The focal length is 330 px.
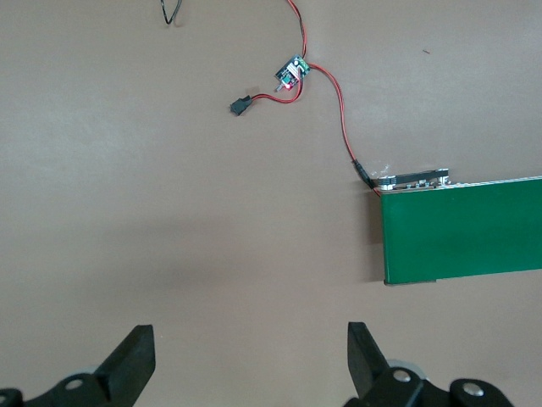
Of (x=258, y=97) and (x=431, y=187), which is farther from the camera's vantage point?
(x=258, y=97)

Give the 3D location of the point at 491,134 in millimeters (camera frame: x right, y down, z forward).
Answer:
(376, -125, 561)

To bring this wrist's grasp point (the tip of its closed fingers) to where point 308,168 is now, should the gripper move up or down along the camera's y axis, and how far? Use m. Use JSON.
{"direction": "up", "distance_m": 0.130}

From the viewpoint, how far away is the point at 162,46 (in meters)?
0.55

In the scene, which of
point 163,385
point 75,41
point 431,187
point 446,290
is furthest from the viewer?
point 163,385

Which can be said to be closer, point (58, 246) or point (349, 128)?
point (349, 128)

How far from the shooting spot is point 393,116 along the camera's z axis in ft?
1.83

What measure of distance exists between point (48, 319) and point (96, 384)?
67.5cm

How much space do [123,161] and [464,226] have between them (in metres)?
0.58

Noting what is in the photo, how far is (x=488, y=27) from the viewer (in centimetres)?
53.3

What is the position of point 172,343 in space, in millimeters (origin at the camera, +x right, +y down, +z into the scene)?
(-198, 267, 638)

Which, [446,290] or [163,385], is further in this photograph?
[163,385]

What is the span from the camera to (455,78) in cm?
54.7

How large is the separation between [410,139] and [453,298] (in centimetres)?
30.8

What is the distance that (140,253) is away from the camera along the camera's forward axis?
0.61 metres

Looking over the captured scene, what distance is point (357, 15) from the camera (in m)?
0.53

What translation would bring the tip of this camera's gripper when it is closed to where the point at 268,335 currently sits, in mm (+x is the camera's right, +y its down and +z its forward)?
(0, 184, 467)

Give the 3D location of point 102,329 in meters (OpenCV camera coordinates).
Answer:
(-0.334, 0.239, 0.637)

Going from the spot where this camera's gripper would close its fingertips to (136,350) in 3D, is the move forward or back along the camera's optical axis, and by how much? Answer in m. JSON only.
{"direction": "back", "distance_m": 0.034}

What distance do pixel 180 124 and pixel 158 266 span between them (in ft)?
0.87

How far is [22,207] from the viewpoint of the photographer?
598mm

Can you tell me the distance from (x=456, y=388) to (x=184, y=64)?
0.58 meters

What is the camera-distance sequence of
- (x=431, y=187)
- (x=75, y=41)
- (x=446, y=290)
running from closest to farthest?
1. (x=431, y=187)
2. (x=75, y=41)
3. (x=446, y=290)

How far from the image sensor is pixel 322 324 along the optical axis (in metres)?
0.62

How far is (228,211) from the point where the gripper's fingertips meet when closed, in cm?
43.7

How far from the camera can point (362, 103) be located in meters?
0.56

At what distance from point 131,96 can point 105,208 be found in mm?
205
